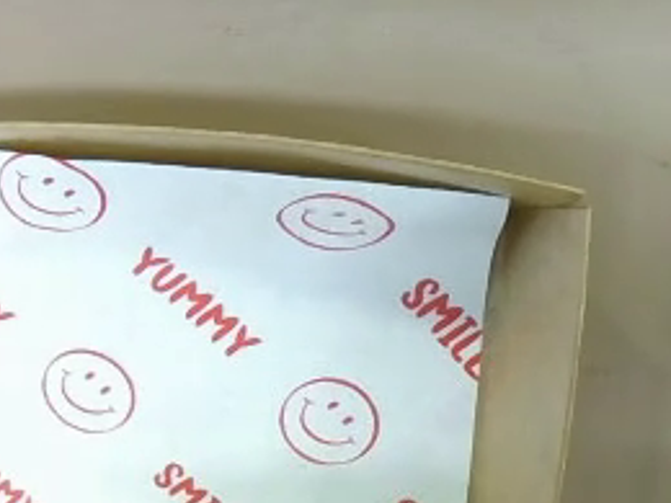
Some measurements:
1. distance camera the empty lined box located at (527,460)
14.4 centimeters
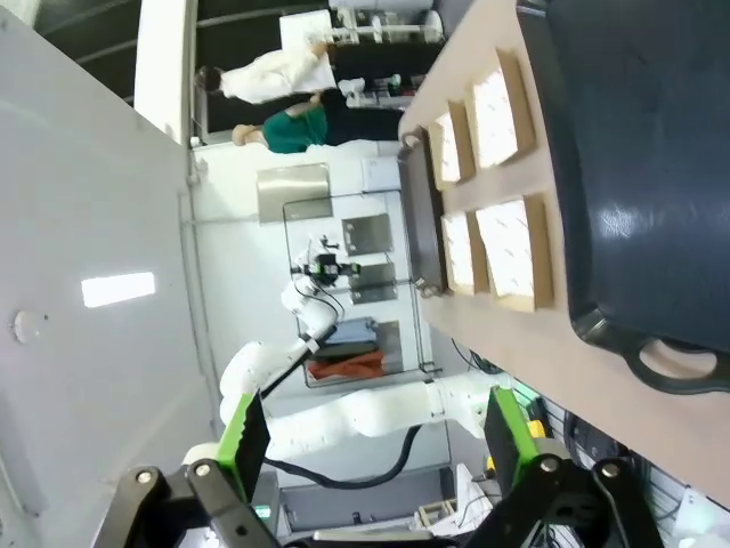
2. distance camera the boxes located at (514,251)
51.0 centimeters
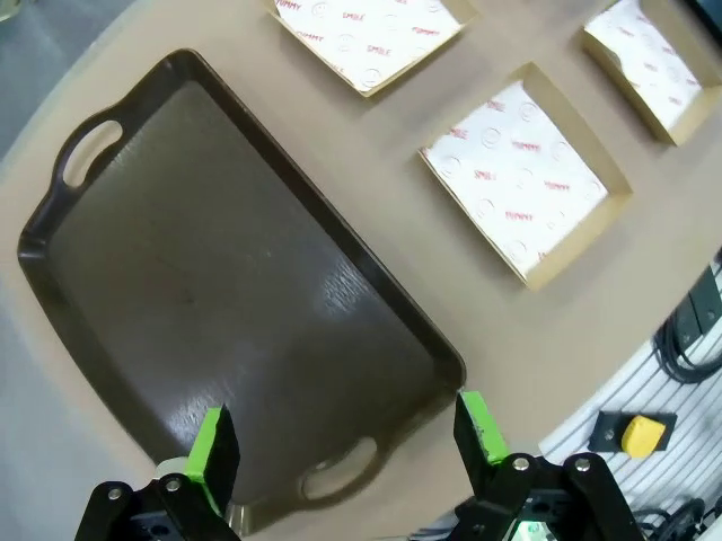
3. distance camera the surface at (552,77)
31.4 centimeters
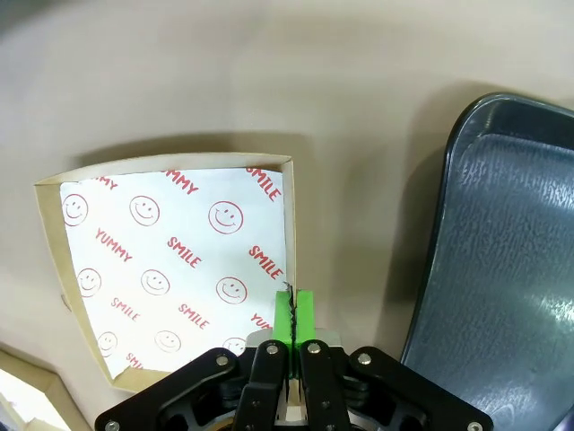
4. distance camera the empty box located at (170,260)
15.4 centimeters
